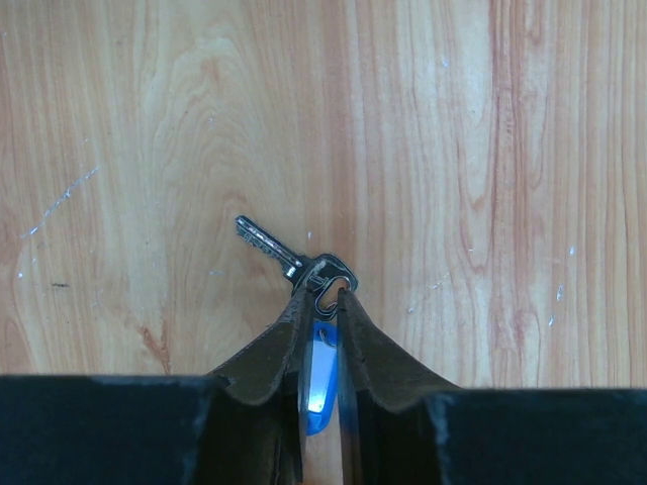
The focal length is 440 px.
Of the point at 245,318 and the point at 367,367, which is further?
the point at 245,318

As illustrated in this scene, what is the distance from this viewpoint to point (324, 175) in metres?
0.165

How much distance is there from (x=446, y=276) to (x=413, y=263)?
0.013 metres

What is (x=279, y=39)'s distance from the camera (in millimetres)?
160

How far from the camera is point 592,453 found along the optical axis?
3.1cm

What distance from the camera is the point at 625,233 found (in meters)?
0.160

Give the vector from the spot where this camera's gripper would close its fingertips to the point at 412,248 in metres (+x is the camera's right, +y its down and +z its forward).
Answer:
(0.033, -0.017, 0.017)

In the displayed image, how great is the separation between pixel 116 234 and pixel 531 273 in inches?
6.36

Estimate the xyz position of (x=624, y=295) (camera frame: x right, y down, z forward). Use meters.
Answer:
(0.114, 0.020, 0.163)

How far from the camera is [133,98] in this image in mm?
166

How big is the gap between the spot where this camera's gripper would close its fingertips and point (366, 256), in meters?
0.028

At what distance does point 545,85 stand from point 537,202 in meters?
0.042

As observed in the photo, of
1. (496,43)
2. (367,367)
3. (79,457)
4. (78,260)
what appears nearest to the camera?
(79,457)

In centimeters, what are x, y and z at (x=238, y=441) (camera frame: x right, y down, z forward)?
(-0.8, 1.8, 3.9)

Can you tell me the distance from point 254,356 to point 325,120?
0.101 metres

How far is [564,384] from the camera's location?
0.554ft

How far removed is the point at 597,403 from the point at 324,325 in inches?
5.15

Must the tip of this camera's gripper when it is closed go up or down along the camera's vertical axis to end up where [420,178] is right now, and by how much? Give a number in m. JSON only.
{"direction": "up", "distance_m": 0.043}

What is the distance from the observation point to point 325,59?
0.523 ft

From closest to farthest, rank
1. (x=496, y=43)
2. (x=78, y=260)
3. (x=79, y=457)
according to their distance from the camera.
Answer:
(x=79, y=457) < (x=496, y=43) < (x=78, y=260)

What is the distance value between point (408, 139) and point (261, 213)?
6.2 centimetres

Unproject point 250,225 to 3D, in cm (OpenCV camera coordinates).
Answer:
(-2.8, -0.6, 16.8)

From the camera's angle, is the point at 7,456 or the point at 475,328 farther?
the point at 475,328

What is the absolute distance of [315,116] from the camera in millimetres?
162

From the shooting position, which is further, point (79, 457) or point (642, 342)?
point (642, 342)

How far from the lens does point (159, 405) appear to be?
3.3 cm

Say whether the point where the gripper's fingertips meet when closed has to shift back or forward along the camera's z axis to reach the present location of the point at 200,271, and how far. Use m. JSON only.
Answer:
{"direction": "forward", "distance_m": 0.024}
